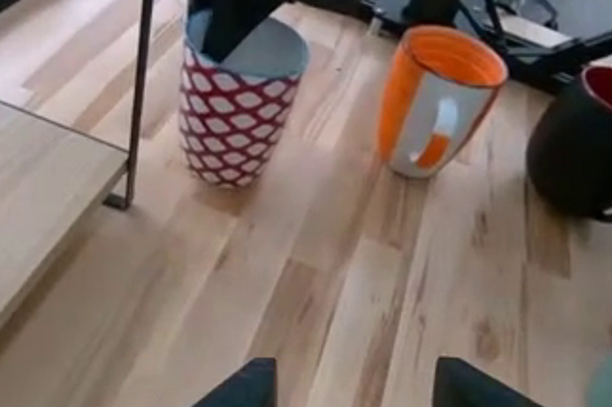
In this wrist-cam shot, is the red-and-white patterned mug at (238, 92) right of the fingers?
No.
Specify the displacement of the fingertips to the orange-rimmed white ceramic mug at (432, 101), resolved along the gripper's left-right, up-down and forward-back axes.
Estimate: 3 inches to the right, 1 inch up and 15 inches forward.
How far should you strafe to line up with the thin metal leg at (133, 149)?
It comes to 5 inches to the left.
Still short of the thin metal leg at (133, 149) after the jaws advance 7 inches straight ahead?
Yes.
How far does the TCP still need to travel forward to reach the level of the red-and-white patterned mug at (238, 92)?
About 12 inches.
